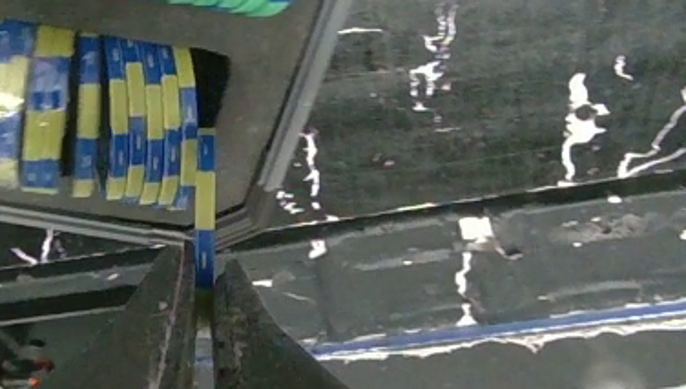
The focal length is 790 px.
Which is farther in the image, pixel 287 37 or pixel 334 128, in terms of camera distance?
pixel 334 128

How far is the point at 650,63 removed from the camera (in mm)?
233

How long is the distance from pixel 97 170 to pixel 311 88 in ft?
0.15

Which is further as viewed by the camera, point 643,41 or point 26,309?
point 26,309

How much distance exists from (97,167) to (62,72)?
2.0cm

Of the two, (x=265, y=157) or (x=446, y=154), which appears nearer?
(x=265, y=157)

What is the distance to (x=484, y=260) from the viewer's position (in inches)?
11.45

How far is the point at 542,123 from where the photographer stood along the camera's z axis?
0.24m

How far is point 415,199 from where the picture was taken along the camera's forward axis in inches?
10.34

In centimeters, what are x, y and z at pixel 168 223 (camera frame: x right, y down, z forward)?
(-4.1, 0.7, 18.1)

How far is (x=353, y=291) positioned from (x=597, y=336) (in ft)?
0.33

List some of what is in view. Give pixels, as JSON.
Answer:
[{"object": "blue-yellow chip", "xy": [205, 196]}]

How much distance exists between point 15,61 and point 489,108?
14.3 centimetres

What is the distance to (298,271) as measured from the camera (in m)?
0.28

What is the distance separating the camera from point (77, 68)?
0.474 feet

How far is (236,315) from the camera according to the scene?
0.337 ft

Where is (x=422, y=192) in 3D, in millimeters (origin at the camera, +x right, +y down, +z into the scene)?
(24, -1, 261)

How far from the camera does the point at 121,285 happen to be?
285mm
